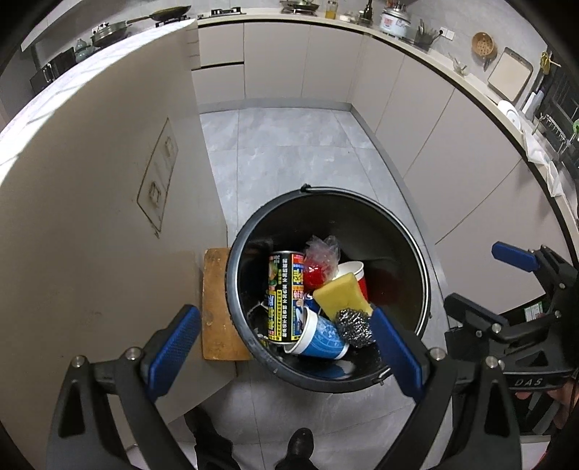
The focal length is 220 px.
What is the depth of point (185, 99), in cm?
36.9
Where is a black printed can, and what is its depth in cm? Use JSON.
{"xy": [284, 297], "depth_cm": 29.7}
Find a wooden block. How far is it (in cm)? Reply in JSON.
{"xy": [217, 304], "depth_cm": 44.7}
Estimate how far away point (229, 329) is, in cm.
42.6
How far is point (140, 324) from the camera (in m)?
0.19
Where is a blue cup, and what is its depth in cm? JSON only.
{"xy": [318, 334], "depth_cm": 29.2}
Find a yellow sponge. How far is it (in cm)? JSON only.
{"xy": [342, 295], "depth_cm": 31.0}
